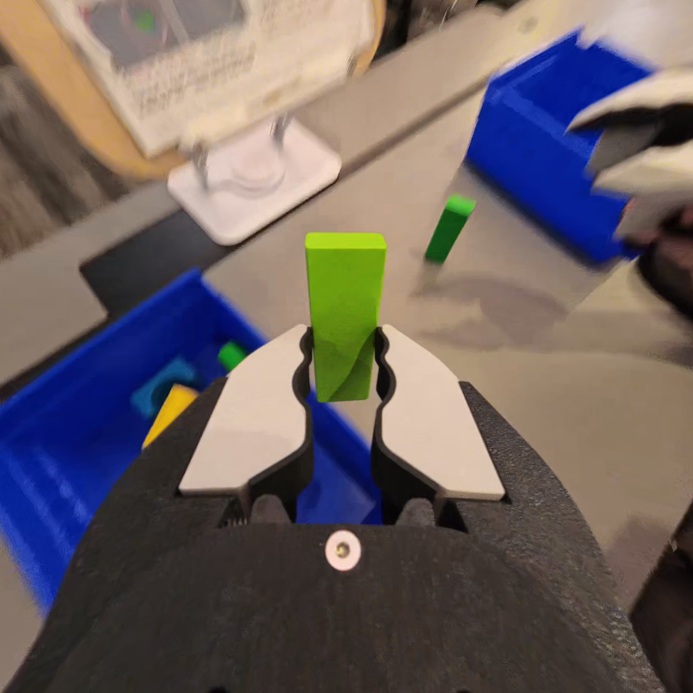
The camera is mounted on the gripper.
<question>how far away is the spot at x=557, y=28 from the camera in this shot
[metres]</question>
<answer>around 0.669 metres</answer>
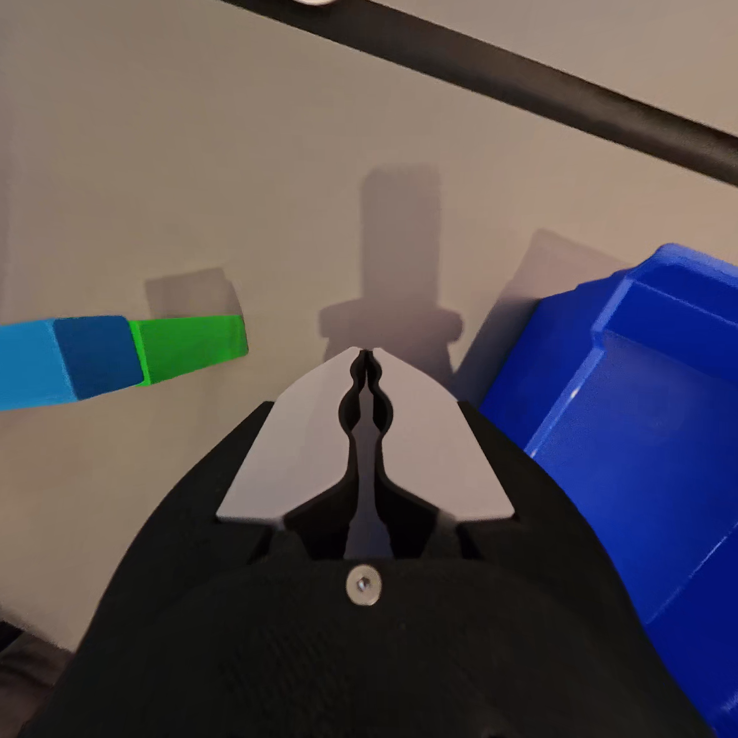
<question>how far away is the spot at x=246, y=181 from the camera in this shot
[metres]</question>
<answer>around 0.202 metres</answer>
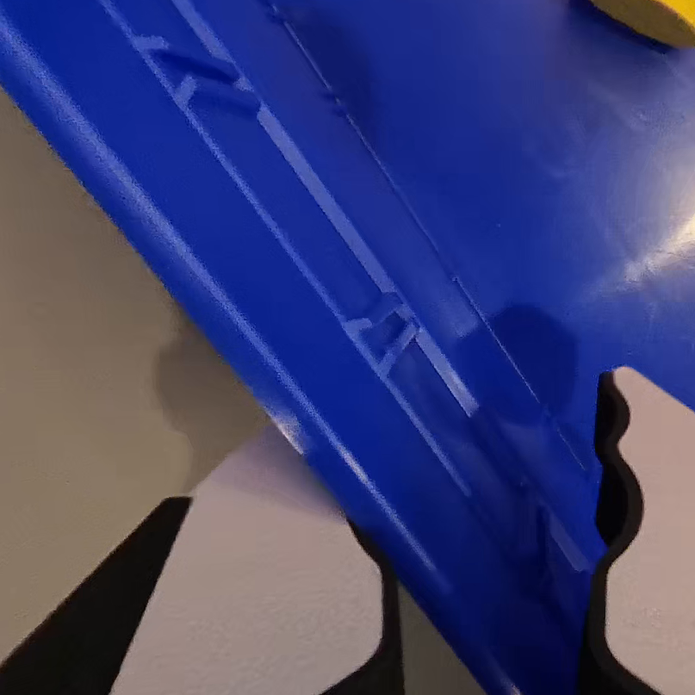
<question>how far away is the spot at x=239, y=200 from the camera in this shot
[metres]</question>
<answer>around 0.105 metres</answer>
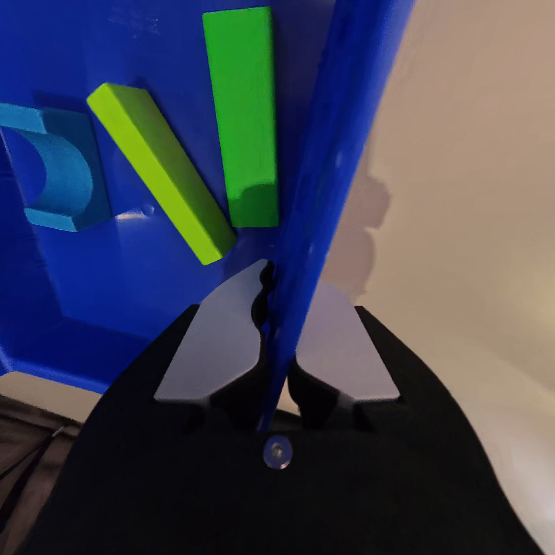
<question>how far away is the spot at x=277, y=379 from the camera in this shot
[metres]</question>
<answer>around 0.084 metres</answer>
